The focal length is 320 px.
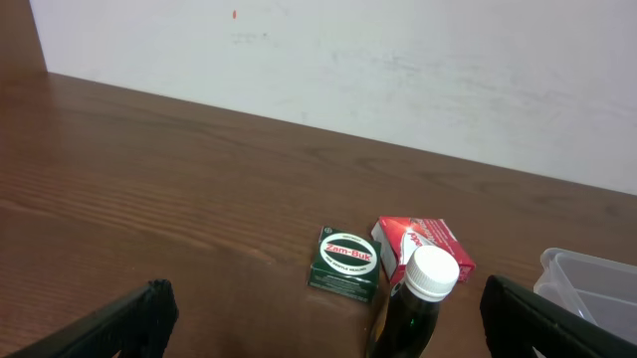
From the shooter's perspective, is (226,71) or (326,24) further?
(226,71)

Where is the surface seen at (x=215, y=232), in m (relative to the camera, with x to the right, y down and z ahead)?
(-0.110, 0.054, 0.337)

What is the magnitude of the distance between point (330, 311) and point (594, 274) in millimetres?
203

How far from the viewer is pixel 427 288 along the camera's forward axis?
0.189m

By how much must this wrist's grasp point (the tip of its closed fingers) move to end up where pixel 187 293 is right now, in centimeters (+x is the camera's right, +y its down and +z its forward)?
(-11.1, 6.2, 17.5)

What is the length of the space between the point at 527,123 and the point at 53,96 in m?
0.807

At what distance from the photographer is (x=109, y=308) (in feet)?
0.238

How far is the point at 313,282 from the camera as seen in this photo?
29.9 centimetres

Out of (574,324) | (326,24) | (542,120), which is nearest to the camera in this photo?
(574,324)

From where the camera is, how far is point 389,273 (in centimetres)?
31.5

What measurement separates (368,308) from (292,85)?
0.408 meters

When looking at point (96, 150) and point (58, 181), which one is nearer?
point (58, 181)

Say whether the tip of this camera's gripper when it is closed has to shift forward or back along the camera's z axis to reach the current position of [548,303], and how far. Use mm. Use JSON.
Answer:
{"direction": "back", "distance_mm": 22}

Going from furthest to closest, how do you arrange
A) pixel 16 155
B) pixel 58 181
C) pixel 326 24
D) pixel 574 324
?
pixel 326 24 > pixel 16 155 > pixel 58 181 > pixel 574 324

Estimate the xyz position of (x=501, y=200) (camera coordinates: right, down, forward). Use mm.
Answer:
(285, 32, 508)

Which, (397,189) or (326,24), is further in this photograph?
(326,24)

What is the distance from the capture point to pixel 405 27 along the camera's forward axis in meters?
0.504

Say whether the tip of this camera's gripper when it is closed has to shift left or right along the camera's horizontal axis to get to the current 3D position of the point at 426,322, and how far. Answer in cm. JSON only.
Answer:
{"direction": "right", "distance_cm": 6.7}

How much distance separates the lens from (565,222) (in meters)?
0.488

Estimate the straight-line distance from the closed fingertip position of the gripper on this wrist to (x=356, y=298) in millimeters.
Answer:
219

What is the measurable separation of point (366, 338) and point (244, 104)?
1.521 feet

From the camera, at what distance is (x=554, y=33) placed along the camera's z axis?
1.605 feet

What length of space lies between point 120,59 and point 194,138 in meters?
0.238

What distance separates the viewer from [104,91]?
0.579 metres

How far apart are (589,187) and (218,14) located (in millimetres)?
744

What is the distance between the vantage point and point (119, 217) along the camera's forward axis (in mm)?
330

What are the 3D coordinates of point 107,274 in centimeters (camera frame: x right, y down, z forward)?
(-18.0, 8.0, 27.1)
